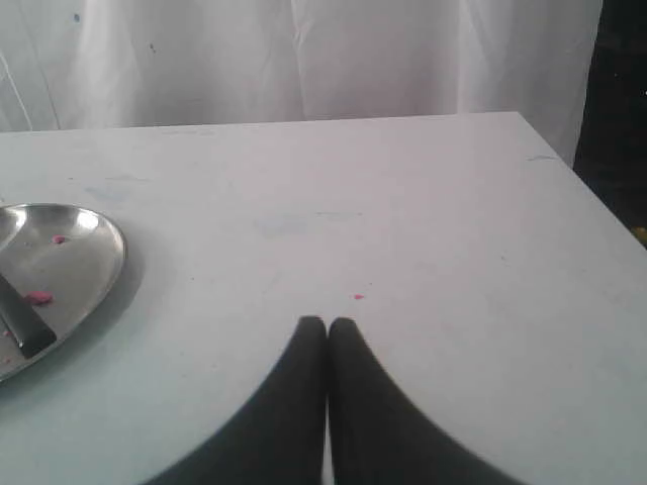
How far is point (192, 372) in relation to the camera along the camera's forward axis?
0.328 meters

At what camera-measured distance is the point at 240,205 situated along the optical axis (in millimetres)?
502

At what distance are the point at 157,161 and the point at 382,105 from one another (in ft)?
1.079

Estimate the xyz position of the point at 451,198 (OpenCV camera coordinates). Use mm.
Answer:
(127, -20, 489)

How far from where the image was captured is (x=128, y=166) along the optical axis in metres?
0.591

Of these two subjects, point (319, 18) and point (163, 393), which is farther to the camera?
point (319, 18)

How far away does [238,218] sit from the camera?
48.2cm

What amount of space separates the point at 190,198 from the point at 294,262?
0.162 metres

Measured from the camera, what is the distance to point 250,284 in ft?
1.307

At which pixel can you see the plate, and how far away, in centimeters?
[87,253], 44.0 centimeters

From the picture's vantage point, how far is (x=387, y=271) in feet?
1.317

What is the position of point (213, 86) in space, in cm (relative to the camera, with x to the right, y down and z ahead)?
(-15.9, -19.5, 73.6)

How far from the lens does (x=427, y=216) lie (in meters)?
0.464

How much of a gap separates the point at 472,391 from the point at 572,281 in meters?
0.139

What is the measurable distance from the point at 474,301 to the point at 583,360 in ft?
0.257

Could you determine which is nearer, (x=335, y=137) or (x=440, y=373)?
(x=440, y=373)

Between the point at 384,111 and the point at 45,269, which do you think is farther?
the point at 384,111

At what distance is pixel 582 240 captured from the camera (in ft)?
1.383
